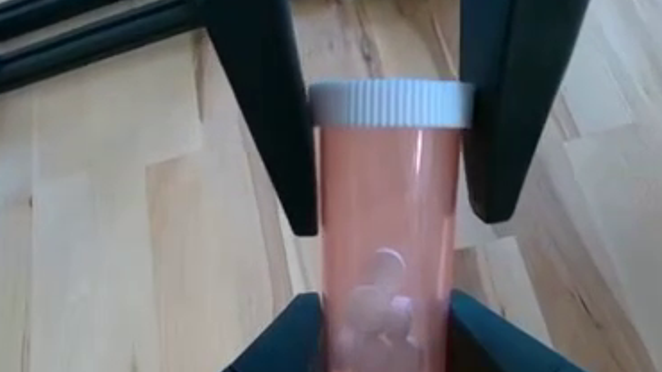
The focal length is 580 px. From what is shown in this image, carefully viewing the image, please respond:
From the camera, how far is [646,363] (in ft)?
0.937

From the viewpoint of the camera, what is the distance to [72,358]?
352 millimetres

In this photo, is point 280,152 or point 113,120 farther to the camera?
point 113,120

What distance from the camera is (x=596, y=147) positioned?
1.109 ft

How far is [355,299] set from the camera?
9.1 centimetres

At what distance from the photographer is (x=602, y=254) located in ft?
1.024

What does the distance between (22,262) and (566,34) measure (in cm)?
40.2

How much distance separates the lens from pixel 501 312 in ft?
1.021

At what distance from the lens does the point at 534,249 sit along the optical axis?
32.1cm

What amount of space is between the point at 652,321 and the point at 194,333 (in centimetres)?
25.3

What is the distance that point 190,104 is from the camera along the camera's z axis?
413 mm

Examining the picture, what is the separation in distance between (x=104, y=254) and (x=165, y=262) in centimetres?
4.5

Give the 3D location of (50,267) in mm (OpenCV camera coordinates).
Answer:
(-188, 55, 383)

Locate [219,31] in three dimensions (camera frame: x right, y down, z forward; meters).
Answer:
(-0.016, -0.022, 0.086)

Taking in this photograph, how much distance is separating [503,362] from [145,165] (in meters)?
0.361

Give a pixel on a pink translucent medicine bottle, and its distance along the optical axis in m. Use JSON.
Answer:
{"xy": [385, 288], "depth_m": 0.089}

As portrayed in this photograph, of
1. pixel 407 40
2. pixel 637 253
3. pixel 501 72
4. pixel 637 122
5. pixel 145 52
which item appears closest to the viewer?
pixel 501 72

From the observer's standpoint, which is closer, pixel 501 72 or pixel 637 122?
pixel 501 72
